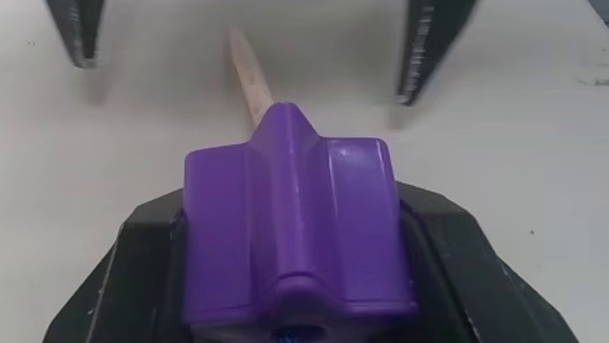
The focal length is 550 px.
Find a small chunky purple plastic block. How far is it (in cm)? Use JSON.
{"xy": [293, 232], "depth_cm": 6.8}
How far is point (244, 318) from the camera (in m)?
0.070
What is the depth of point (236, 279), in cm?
7.3
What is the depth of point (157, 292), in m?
0.066
